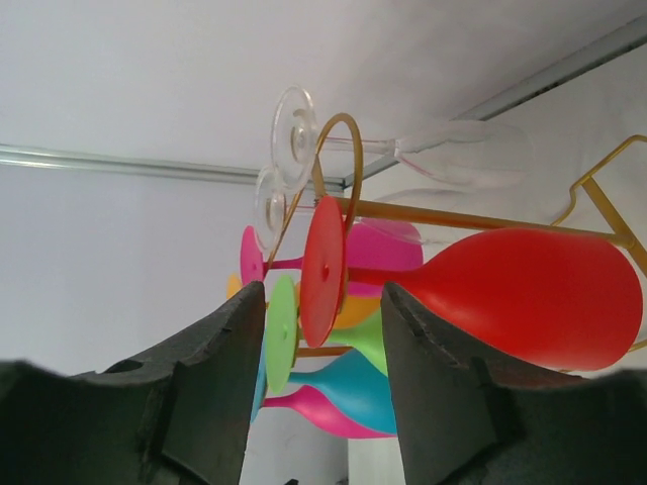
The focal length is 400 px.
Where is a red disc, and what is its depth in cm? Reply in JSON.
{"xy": [325, 258], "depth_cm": 19.9}
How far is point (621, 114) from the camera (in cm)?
39.1
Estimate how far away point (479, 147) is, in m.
0.552
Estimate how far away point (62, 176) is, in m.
0.763
